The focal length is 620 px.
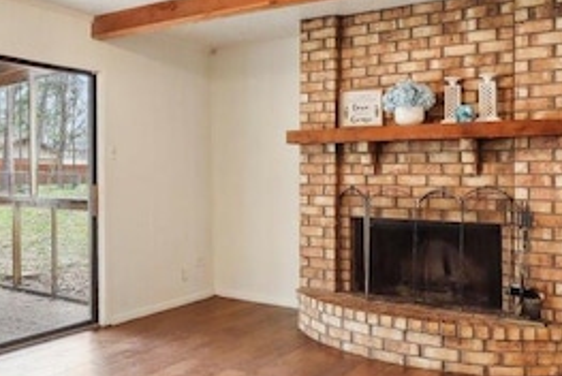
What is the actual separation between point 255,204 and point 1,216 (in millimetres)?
2361

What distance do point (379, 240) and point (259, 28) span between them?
6.50 feet

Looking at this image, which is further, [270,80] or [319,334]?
[270,80]

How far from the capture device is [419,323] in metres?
4.17

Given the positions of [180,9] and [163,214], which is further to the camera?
[163,214]

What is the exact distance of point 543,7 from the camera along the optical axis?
4.31m

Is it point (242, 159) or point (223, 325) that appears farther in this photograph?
point (242, 159)

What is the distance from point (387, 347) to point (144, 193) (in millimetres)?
2219

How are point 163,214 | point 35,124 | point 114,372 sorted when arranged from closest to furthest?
point 114,372, point 35,124, point 163,214

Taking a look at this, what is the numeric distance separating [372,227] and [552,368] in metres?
1.41

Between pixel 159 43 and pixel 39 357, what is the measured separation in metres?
2.82

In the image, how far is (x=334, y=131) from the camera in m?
4.72

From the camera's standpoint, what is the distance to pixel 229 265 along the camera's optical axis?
5.99m

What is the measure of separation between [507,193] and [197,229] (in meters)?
2.58

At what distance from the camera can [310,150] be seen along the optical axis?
5067 millimetres

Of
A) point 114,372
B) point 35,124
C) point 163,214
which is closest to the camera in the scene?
point 114,372

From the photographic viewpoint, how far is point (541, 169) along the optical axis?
4377 mm

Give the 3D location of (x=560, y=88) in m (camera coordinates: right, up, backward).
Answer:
(1.64, 0.62, -4.29)

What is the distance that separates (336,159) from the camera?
498 centimetres

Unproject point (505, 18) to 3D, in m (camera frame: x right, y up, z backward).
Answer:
(1.42, 1.14, -4.54)

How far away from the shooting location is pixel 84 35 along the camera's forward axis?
4.53 meters

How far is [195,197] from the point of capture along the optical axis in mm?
5772

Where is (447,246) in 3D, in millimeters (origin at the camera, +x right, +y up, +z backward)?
(1086, -401, -4693)
